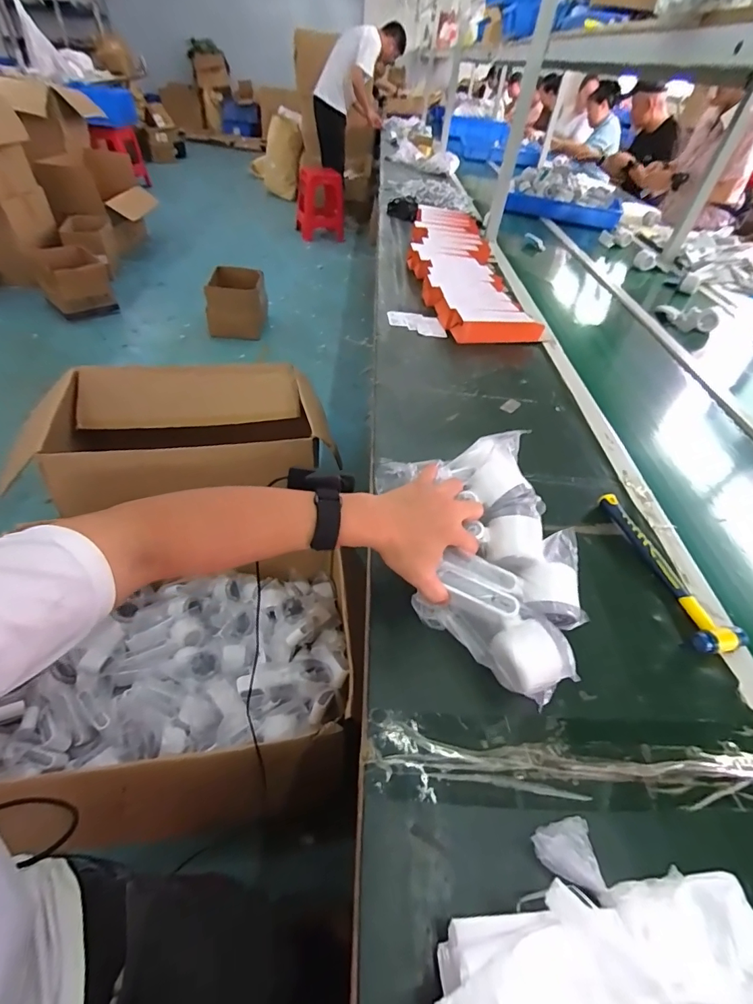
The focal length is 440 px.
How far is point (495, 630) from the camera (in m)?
0.41
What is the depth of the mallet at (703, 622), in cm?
58.1
